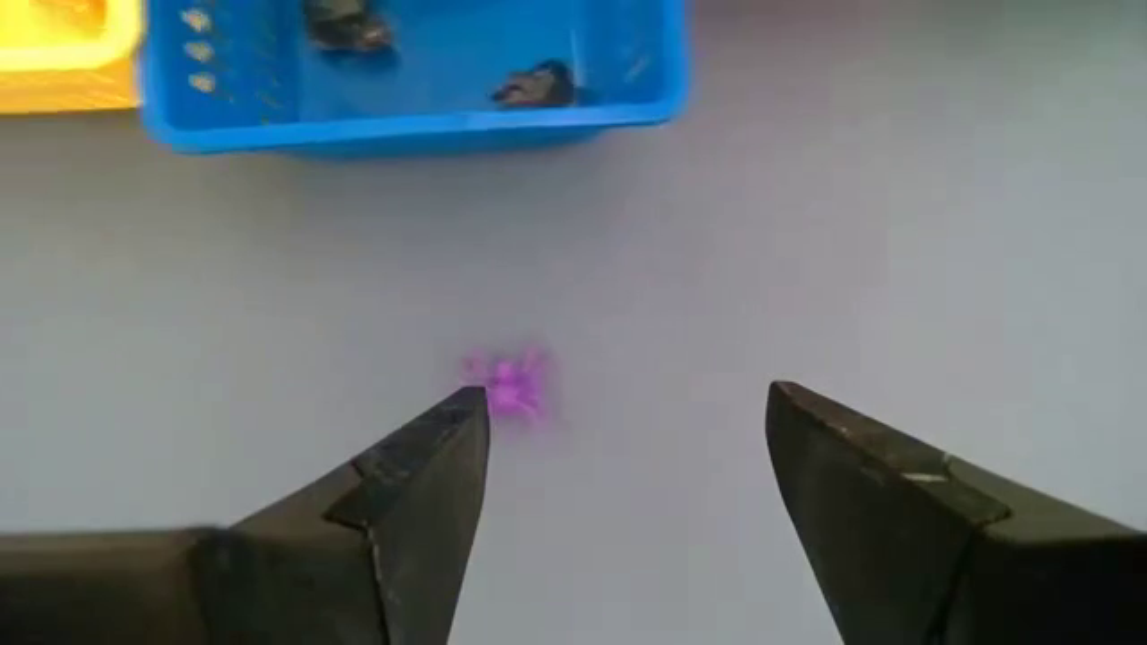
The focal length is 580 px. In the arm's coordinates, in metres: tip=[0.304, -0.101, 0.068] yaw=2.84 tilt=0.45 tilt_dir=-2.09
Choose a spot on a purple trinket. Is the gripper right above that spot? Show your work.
Purple trinket: at (515, 380)
Where the gripper would land: (580, 400)
Error right in the picture ≈ -0.020 m
Error up in the picture ≈ 0.006 m
Picture right, in the arm's axes = (cos(yaw), sin(yaw)) = (cos(2.84), sin(2.84)) = (-0.955, 0.297)
Picture up, in the arm's axes = (-sin(yaw), cos(yaw)) = (-0.297, -0.955)
Move = error right * picture right + error up * picture up = -0.020 * (-0.955, 0.297) + 0.006 * (-0.297, -0.955) = (0.017, -0.012) m
New position = tip + move = (0.304, -0.101) + (0.017, -0.012) = (0.321, -0.113) m
Length of the move = sqrt(0.017^2 + (-0.012)^2) = 0.021 m
Lined up (within 0.02 m)? 0.021 >= 0.02, so no
